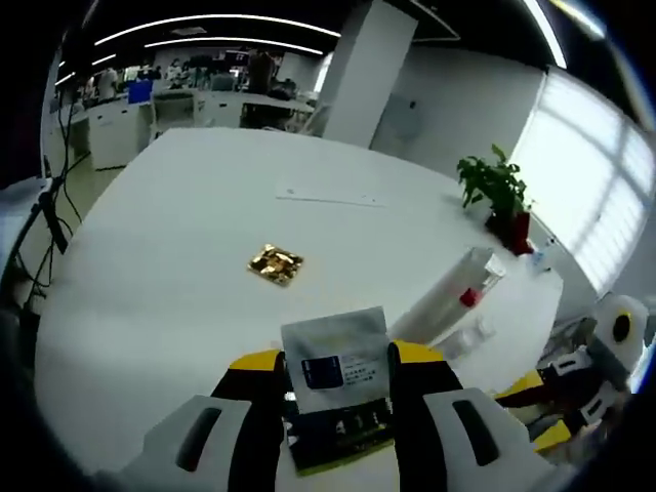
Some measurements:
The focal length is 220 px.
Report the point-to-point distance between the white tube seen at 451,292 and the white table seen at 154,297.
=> 32.6 cm.
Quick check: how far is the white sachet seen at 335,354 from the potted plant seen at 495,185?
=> 93.5 cm.
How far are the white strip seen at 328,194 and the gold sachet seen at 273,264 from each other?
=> 28.0 cm.
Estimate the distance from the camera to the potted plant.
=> 67.7 cm.
